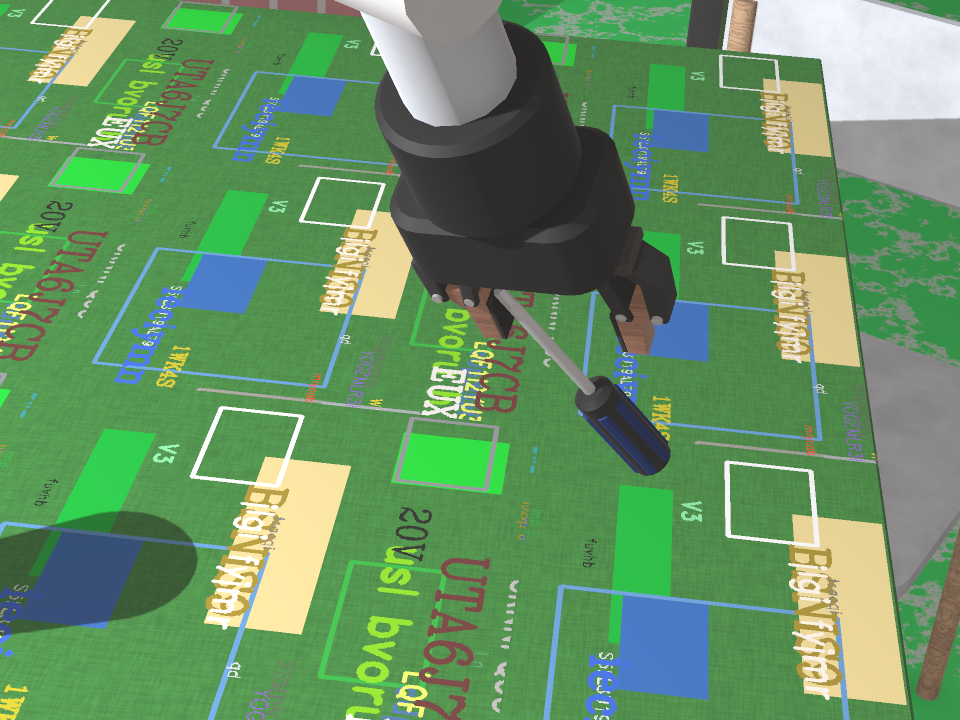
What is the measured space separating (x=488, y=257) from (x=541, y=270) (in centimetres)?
2.1

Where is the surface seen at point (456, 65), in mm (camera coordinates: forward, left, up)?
(552, 8, 98)

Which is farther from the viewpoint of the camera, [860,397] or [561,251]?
[860,397]

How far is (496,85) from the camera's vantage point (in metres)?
0.568

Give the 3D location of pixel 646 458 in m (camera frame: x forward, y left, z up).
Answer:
(0.770, -0.077, -0.046)

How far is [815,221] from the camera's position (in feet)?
4.181

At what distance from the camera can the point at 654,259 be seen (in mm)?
647

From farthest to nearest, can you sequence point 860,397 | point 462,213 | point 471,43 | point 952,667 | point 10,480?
1. point 952,667
2. point 860,397
3. point 10,480
4. point 462,213
5. point 471,43

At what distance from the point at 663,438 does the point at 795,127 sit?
0.698 metres

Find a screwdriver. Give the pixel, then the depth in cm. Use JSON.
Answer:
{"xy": [602, 403], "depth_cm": 74.2}

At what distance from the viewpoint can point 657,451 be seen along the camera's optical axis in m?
0.771

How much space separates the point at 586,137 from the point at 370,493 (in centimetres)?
39.7

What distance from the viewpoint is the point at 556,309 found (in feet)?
3.773

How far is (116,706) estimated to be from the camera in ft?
2.694

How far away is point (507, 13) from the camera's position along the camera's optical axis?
389.9 cm

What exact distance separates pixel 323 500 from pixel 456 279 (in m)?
0.346

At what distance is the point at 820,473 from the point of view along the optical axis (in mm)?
1008

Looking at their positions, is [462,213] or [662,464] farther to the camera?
[662,464]
